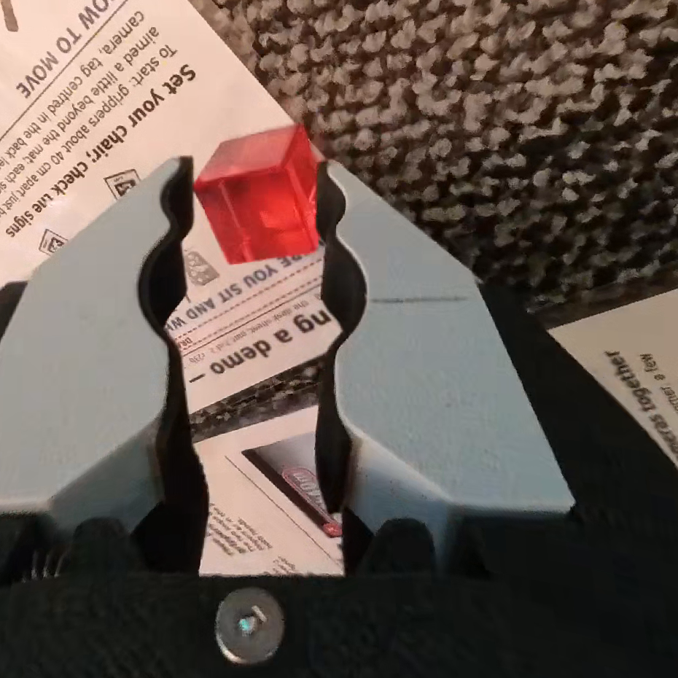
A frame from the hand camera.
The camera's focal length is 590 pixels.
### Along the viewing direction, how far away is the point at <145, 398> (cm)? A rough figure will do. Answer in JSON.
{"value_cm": 8}

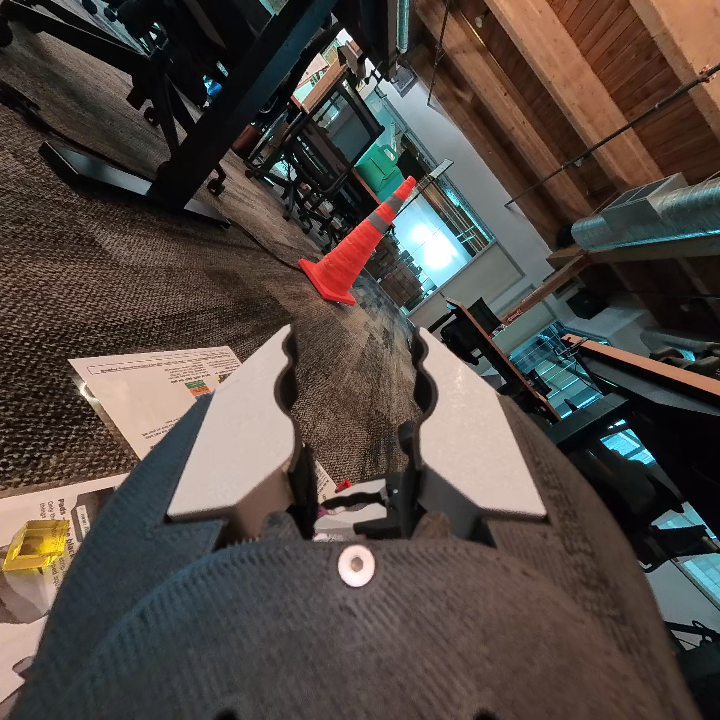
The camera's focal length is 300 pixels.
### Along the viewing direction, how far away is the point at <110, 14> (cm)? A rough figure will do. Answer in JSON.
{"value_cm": 225}

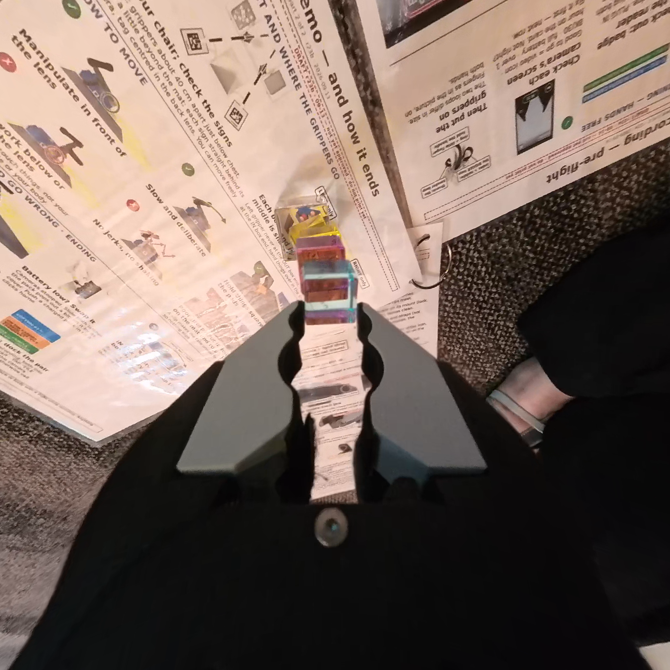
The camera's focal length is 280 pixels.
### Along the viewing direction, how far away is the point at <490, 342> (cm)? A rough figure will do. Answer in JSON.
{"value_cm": 35}

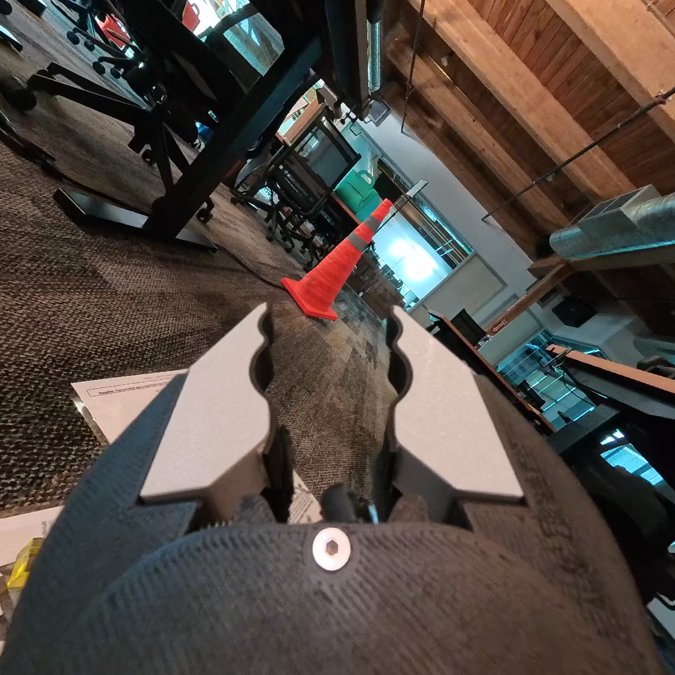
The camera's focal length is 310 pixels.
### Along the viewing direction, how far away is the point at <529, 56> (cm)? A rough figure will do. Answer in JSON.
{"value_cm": 359}

